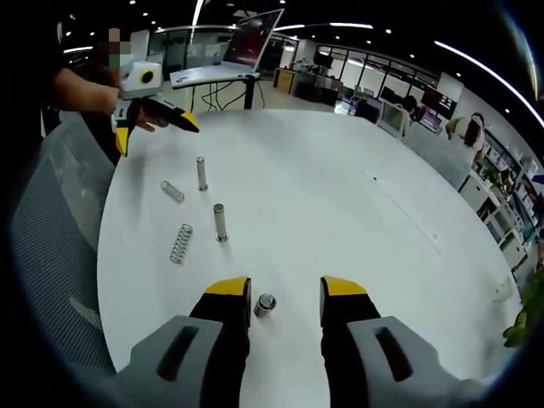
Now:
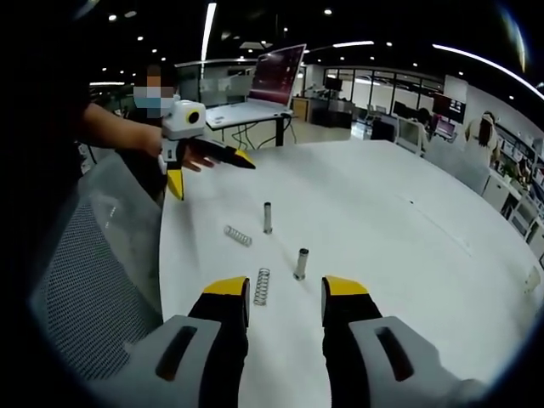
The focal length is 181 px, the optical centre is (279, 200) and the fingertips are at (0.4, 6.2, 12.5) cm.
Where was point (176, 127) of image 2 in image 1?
[129, 86]
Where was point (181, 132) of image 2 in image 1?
[134, 91]
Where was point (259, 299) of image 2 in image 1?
[176, 256]
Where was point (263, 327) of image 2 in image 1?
[179, 287]
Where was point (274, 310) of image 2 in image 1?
[191, 270]
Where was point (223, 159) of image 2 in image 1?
[170, 120]
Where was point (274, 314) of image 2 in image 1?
[190, 274]
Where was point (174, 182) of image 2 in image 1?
[120, 139]
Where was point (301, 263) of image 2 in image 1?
[219, 222]
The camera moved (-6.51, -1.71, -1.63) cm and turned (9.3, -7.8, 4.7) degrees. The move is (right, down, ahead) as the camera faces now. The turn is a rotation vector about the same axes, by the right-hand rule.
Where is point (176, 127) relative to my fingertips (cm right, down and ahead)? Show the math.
Match in image 1: (129, 86)
Lens distortion: too large to triangulate
Depth by eye ≈ 23.0 cm
Right of the camera ≈ -16.1 cm
Down from the camera ≈ -11.4 cm
From the fingertips = (right, down, depth) − fingertips = (-16.1, -11.4, 23.0) − (0.4, 6.2, 12.5) = (-16.5, -17.6, 10.5) cm
Between the fingers? no
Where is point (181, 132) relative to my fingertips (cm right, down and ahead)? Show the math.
Match in image 1: (134, 91)
Lens distortion: too large to triangulate
Depth by eye ≈ 24.2 cm
Right of the camera ≈ -15.7 cm
Down from the camera ≈ -10.9 cm
From the fingertips = (right, down, depth) − fingertips = (-15.7, -10.9, 24.2) − (0.4, 6.2, 12.5) = (-16.1, -17.1, 11.7) cm
Between the fingers? no
